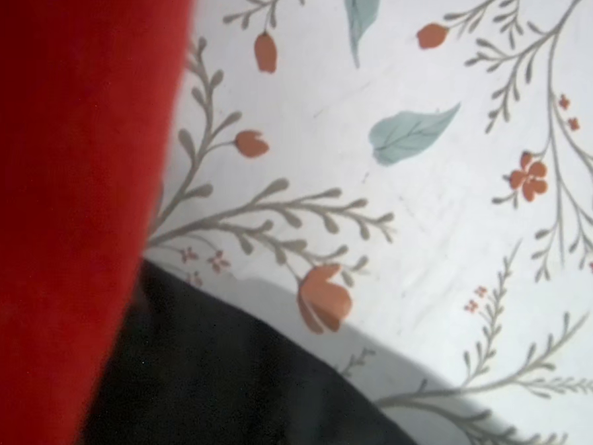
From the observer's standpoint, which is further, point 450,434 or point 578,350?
point 578,350

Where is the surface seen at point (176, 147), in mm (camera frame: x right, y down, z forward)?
(-30, -18, 107)

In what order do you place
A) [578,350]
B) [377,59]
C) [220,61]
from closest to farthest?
1. [220,61]
2. [377,59]
3. [578,350]

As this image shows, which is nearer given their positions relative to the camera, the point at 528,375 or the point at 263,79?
the point at 263,79

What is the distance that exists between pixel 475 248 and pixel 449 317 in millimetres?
20

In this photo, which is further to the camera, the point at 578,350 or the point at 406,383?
the point at 578,350

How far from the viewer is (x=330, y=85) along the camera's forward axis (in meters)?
0.127

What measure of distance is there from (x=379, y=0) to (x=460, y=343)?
0.304 ft

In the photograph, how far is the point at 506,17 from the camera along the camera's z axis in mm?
154

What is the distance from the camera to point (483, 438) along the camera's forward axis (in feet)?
0.475

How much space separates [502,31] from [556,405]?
104 mm

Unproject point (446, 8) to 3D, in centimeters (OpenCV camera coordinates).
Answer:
(4.1, -5.9, 14.5)

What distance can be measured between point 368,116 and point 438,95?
0.024m

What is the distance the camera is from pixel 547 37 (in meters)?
0.161

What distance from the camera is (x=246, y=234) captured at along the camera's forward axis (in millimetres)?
115

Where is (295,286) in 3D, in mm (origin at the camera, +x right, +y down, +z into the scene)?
(-1, 15, 120)

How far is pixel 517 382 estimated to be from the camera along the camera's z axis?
0.151 m

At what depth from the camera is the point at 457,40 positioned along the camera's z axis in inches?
5.76

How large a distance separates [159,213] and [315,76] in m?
0.055

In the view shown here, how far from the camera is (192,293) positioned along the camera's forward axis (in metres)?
0.105

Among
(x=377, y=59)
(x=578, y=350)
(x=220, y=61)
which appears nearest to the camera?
(x=220, y=61)

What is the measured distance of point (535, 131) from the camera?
15.7 cm

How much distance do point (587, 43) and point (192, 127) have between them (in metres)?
0.132
